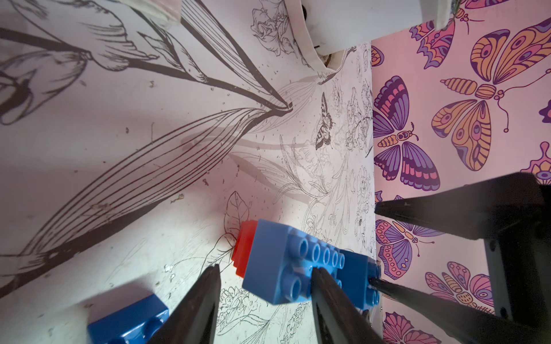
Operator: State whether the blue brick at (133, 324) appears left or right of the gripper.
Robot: My answer: left.
